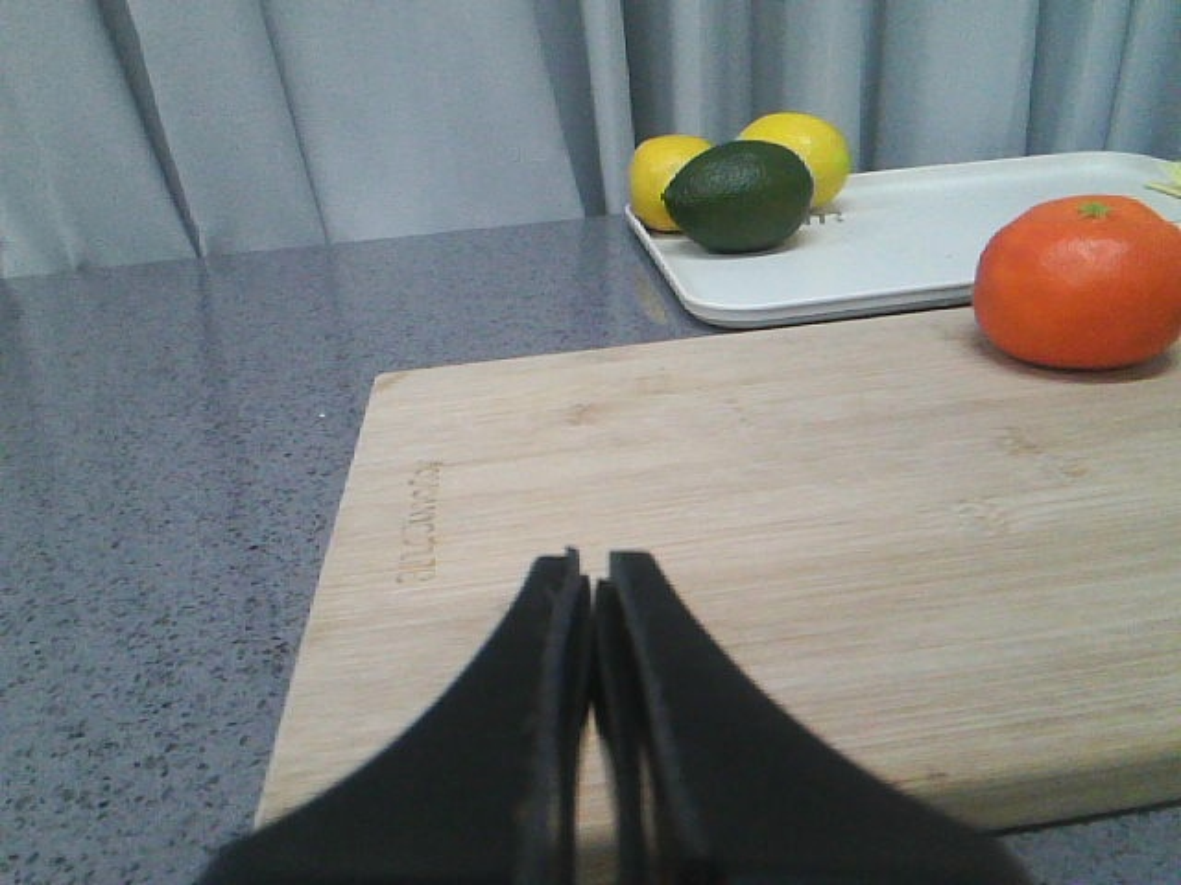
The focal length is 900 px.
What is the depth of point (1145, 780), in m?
0.173
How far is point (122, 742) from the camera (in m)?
0.218
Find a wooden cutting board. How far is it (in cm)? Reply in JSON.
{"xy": [919, 526], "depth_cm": 24.7}
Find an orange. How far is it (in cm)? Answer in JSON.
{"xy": [1076, 290], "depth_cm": 30.6}
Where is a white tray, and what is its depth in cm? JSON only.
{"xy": [895, 244], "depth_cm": 53.2}
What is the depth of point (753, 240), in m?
0.526
